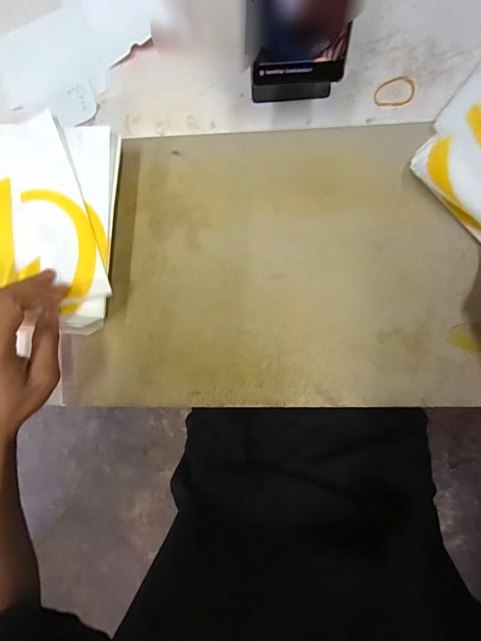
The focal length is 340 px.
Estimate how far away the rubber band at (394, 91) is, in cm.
33.4
